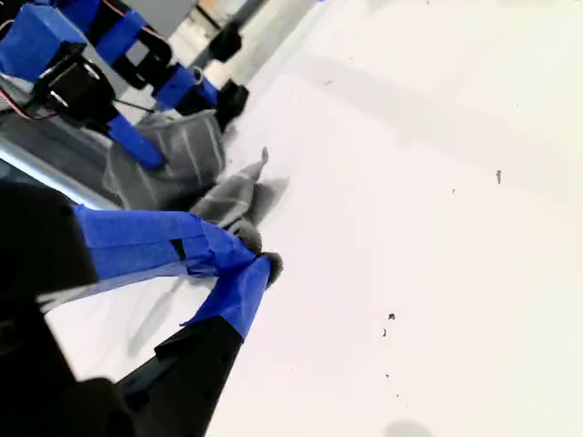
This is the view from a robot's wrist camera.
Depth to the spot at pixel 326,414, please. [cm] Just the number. 19.7
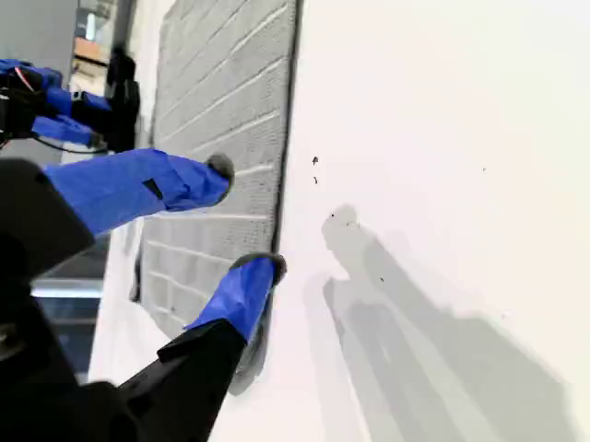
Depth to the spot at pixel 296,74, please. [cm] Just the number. 18.2
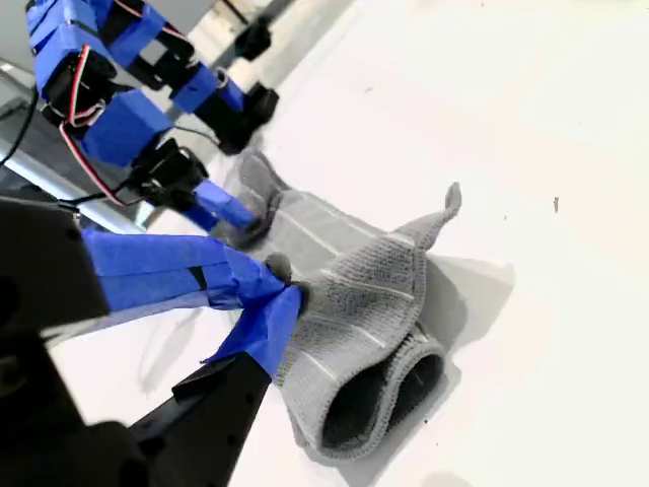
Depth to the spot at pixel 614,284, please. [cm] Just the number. 16.2
